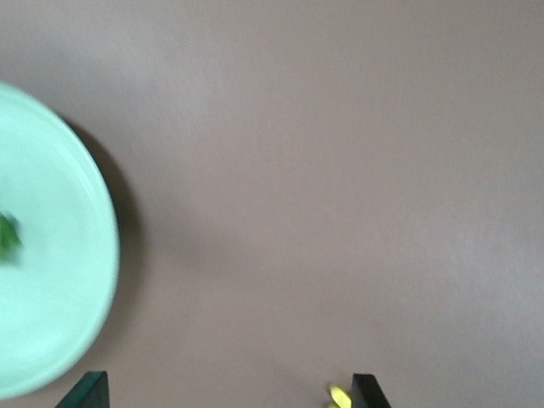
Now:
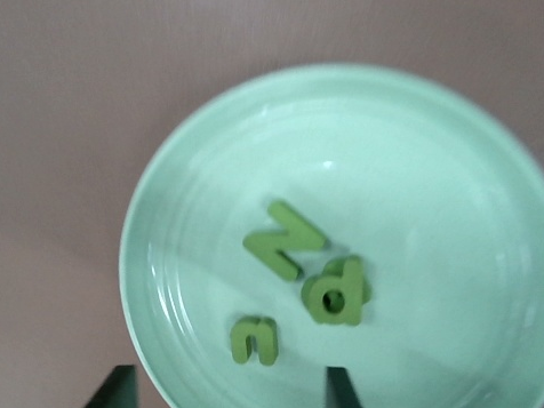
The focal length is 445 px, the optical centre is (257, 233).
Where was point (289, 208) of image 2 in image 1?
out of view
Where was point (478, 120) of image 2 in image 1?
[53, 117]
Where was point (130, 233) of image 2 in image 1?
out of view
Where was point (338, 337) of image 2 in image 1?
[0, 281]
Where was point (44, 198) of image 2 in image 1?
out of view
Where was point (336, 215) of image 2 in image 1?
out of view
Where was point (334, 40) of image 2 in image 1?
out of view
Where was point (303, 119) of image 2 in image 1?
out of view
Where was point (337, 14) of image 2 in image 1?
out of view
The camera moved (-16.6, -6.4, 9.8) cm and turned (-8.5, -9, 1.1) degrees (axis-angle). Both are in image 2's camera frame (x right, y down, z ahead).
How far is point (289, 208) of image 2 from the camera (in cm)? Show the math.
In image 1: out of view, so can't triangulate
Depth ≈ 21.2 cm
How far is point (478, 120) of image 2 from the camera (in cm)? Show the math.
In image 1: (53, 117)
Lens distortion: small
With the camera's turn undone = (53, 117) rotated by (8.5, 9, -1.1) degrees = (122, 56)
Shift in x = 122 - 478 = -356 px
Pixels from centre = 122 - 257 = -135 px
Depth = (focal length × move right - pixels from centre × move ahead) / shift = (445 × (-16.6) - (-135) × 9.8) / (-356) = (-7387 - (-1323)) / (-356) = -6064 / (-356) = 17.0 cm
